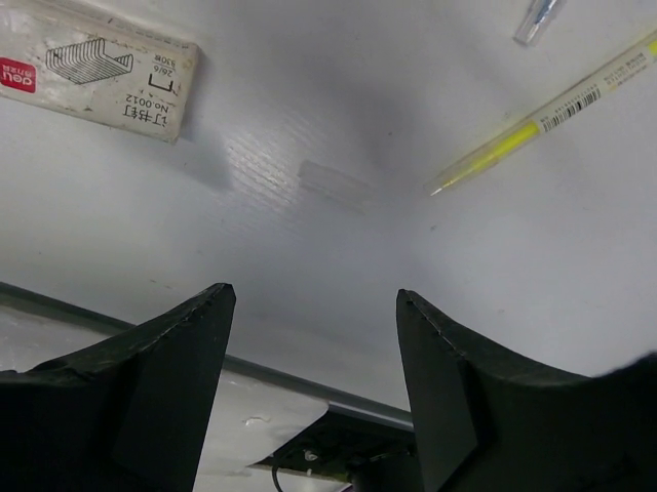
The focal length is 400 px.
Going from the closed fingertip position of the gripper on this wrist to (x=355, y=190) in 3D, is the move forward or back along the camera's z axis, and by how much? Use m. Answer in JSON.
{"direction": "forward", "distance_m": 0.033}

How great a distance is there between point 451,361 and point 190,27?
0.420 ft

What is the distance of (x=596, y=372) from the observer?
1.148 feet

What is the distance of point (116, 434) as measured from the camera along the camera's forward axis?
0.07 metres

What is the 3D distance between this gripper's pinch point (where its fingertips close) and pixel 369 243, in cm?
6.4

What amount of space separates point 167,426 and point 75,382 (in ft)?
0.13

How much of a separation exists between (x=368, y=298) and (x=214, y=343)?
0.384 ft

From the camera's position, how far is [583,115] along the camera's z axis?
0.589 ft

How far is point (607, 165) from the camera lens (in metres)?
0.20

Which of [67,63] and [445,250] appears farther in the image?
[445,250]

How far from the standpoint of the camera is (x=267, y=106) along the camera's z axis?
15.1cm

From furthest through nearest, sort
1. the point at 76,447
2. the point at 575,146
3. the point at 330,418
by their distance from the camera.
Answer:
the point at 330,418
the point at 575,146
the point at 76,447

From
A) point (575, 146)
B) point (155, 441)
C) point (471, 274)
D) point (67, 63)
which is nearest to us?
point (155, 441)

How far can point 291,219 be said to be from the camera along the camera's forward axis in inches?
7.33

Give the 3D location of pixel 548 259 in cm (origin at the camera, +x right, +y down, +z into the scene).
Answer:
(13.1, 0.6, 23.9)

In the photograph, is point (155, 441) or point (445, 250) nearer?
point (155, 441)

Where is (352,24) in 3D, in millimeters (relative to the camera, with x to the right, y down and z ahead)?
(8, -78, 139)

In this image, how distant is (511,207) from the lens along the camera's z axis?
8.15 inches

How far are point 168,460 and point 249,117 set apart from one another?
116mm

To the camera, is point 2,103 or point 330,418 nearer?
point 2,103

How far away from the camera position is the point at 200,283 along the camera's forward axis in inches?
7.90

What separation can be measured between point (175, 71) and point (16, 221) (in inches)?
3.84

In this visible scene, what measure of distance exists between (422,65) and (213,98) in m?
0.08

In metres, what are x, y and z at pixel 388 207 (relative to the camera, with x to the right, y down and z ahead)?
(0.029, -0.020, 0.192)

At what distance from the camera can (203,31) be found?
132 mm

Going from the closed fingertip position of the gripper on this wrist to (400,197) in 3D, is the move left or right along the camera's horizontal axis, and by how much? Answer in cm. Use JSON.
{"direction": "right", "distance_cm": 4.0}

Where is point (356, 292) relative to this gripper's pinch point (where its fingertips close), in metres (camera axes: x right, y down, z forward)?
(0.022, 0.007, 0.077)
